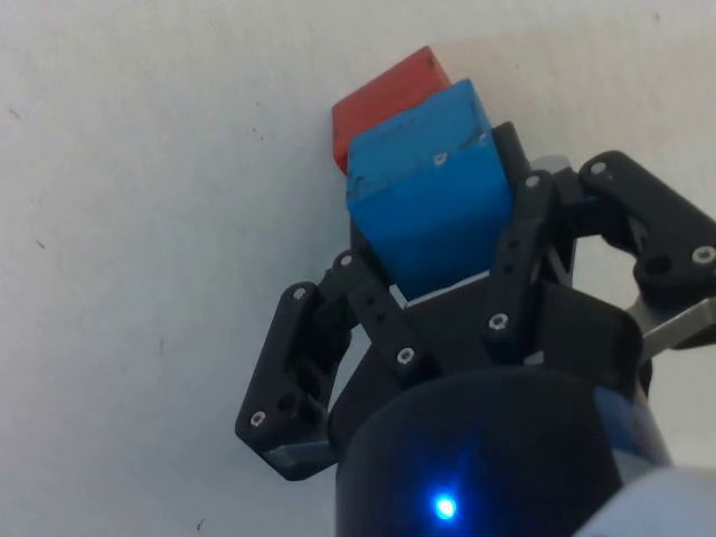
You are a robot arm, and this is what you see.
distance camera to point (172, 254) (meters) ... 0.348
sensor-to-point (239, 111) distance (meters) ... 0.302
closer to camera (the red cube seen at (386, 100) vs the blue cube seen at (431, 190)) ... blue cube
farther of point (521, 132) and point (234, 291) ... point (234, 291)
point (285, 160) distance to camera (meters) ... 0.317
